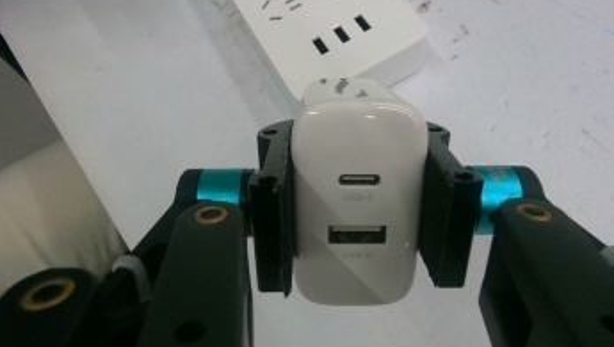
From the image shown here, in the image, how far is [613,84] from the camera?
0.707 feet

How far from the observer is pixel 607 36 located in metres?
0.226

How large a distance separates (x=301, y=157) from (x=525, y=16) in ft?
0.728

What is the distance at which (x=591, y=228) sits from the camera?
0.191 m

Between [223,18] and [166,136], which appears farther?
[223,18]

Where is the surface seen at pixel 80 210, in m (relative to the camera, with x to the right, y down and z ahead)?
(-0.236, 0.039, 0.409)

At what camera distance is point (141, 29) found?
11.42 inches

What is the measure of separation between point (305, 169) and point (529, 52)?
204 mm

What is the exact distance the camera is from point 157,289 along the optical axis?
0.186 ft

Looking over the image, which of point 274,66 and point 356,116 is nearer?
point 356,116

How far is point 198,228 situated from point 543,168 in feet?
0.658

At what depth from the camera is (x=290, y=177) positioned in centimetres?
10.0

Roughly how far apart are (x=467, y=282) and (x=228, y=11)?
9.38 inches

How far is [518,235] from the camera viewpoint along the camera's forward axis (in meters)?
0.067

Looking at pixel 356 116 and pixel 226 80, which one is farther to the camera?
pixel 226 80

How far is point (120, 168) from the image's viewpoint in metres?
0.250

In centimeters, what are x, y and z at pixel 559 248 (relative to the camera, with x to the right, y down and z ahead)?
(4.2, 1.2, 6.3)

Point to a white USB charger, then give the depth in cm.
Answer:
[355,209], 10.0 cm
